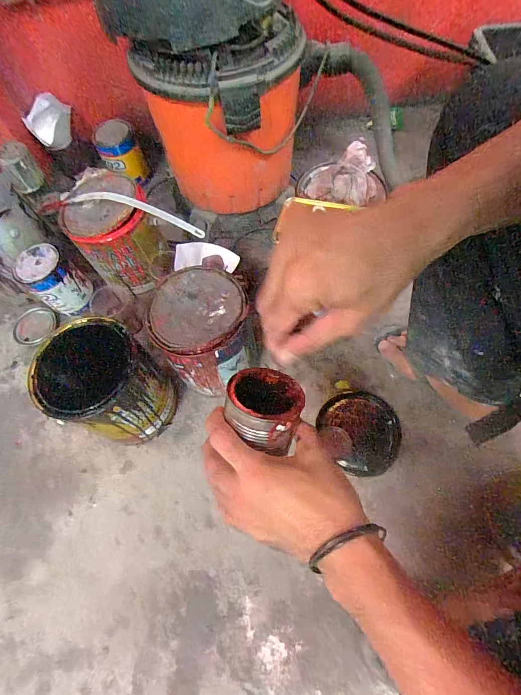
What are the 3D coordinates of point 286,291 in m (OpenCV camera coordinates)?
(0.018, -0.038, 0.235)

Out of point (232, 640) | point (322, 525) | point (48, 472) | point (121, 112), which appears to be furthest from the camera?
point (121, 112)

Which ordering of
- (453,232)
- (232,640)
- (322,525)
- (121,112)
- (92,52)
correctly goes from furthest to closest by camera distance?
(121,112), (92,52), (232,640), (322,525), (453,232)

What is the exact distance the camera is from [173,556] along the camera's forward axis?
55.9 cm

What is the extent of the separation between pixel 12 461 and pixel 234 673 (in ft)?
1.628

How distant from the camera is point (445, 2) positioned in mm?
728

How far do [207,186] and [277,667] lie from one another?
2.738 ft

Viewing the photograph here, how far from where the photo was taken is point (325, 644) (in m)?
0.494

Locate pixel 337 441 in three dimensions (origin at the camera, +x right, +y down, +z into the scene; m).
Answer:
(0.136, 0.166, 0.618)

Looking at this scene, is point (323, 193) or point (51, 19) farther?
point (51, 19)

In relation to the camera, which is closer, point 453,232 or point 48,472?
point 453,232

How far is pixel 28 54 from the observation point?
2.395 feet

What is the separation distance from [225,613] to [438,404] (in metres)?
0.493

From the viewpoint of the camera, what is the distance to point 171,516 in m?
0.582

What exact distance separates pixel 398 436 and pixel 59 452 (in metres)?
0.611

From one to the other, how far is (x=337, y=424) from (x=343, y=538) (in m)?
0.388

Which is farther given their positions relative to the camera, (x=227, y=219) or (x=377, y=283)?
(x=227, y=219)

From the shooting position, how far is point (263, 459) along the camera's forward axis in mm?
292

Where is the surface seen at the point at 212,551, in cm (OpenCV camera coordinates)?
(-7.9, 33.1, 56.4)

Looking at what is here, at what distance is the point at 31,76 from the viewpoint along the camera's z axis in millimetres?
765

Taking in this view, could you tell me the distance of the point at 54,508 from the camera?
23.11 inches

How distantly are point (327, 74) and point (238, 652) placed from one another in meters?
1.034

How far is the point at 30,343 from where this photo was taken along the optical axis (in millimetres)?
718
